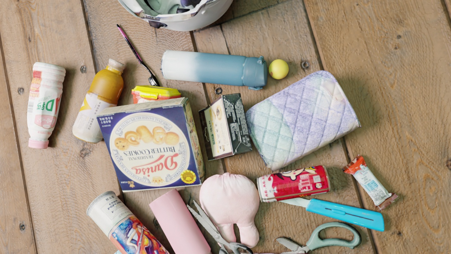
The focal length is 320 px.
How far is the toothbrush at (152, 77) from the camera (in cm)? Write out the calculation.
Edges: (118, 24), (155, 86)
Actual size across the view ≈ 16.5 cm
Apparent size = √((155 − 118)² + (86 − 24)²) = 72 px
Distance = focal length × actual size / apparent size = 320 × 16.5 / 72 = 73.3 cm
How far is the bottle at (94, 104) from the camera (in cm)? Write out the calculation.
Edges: (117, 61), (83, 140)
Actual size across the view ≈ 19.4 cm
Apparent size = √((117 − 83)² + (140 − 61)²) = 86 px
Distance = focal length × actual size / apparent size = 320 × 19.4 / 86 = 72.2 cm
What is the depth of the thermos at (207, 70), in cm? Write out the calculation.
Edges: (161, 66), (267, 74)
Actual size across the view ≈ 22.4 cm
Apparent size = √((267 − 161)² + (74 − 66)²) = 106 px
Distance = focal length × actual size / apparent size = 320 × 22.4 / 106 = 67.6 cm
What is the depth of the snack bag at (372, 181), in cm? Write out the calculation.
Edges: (351, 161), (389, 205)
Actual size across the view ≈ 11.0 cm
Apparent size = √((389 − 351)² + (205 − 161)²) = 58 px
Distance = focal length × actual size / apparent size = 320 × 11.0 / 58 = 60.7 cm
